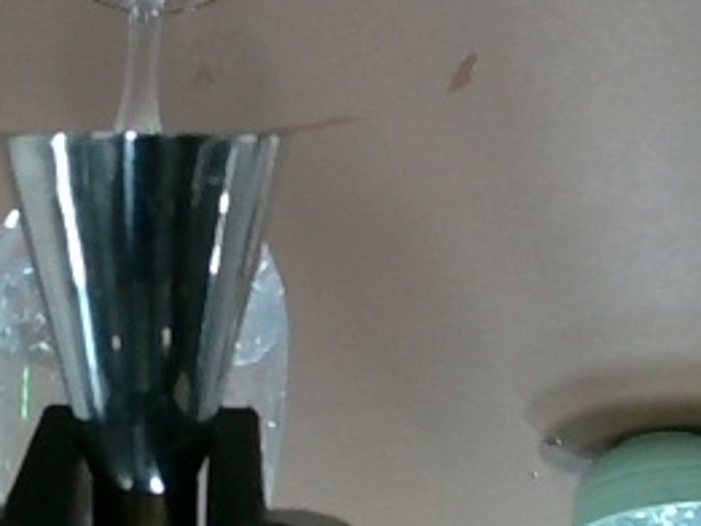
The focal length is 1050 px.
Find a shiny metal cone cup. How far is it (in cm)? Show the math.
Location: (141, 224)
Edge pixels: (135, 489), (141, 135)
Apparent size = √((141 − 135)² + (489 − 135)²) = 354 px
Actual size ≈ 4.8 cm
Distance = focal length × actual size ÷ apparent size = 1050 × 4.8 ÷ 354 = 14.2 cm
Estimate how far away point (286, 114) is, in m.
0.41
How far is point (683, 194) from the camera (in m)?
0.45
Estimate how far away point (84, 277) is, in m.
0.14
